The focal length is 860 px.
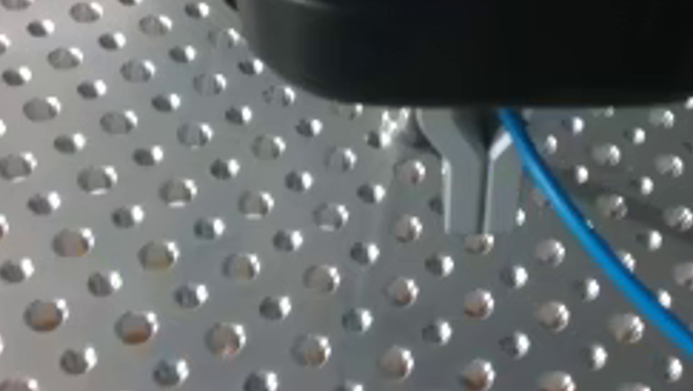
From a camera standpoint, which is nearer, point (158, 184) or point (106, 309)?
point (106, 309)

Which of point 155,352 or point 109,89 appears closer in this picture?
point 155,352

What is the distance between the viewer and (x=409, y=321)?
21.6cm

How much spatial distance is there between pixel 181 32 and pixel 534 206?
118mm

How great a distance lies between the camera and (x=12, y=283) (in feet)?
0.686

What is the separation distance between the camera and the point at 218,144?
242 mm

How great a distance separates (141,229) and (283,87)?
6.3 centimetres

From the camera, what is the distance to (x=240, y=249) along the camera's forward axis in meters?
0.222

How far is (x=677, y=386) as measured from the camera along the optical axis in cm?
21.4

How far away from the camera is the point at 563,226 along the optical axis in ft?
0.786

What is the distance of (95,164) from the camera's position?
0.233m

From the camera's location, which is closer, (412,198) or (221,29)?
(412,198)

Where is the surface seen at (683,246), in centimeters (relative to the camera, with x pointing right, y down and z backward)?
(9.6, 1.5, -24.1)

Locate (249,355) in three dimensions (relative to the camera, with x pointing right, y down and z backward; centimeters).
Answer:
(-2.2, 3.7, -20.6)

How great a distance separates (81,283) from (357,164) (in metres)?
0.079

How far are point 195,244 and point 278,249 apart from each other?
0.021 meters

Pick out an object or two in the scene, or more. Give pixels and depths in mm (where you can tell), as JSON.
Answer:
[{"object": "blue cable", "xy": [685, 338]}, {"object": "table", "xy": [61, 229], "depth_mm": 219}]

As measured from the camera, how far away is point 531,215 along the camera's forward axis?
24.1 cm
